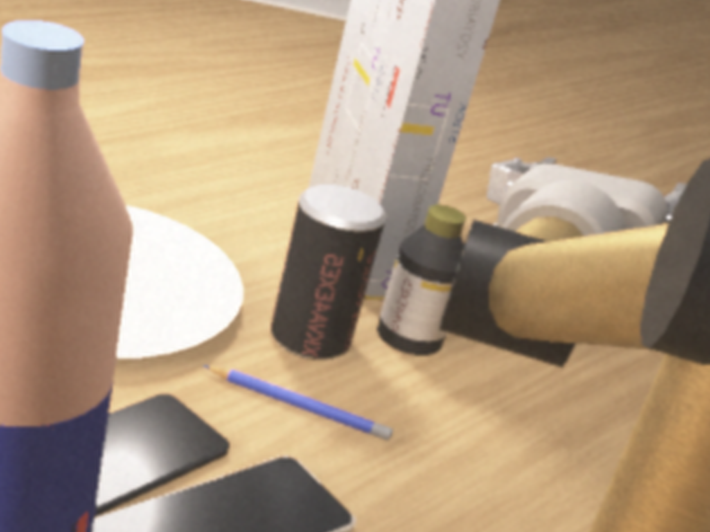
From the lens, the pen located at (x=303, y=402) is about 77 centimetres away.
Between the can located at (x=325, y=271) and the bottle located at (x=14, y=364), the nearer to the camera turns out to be the bottle.
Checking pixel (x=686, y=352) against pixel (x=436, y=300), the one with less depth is pixel (x=686, y=352).
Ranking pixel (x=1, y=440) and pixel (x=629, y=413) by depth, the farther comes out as pixel (x=629, y=413).
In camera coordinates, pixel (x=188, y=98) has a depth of 125 centimetres.
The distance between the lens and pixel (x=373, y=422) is 77 centimetres.
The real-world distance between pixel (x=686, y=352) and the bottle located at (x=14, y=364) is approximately 26 centimetres.
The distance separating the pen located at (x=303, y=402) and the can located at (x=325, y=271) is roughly 10 centimetres.
